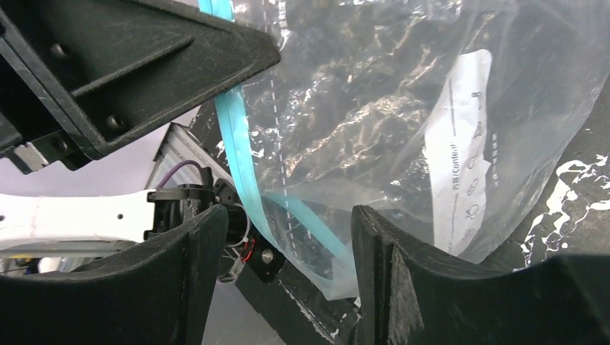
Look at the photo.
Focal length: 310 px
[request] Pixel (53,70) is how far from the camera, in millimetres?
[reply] 108
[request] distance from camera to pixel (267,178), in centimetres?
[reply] 14.8
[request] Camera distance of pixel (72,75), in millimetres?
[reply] 116
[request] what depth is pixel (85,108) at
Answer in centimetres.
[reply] 11.4
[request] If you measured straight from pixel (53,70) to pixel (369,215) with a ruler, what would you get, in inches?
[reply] 5.0
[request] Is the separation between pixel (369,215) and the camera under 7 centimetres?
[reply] No
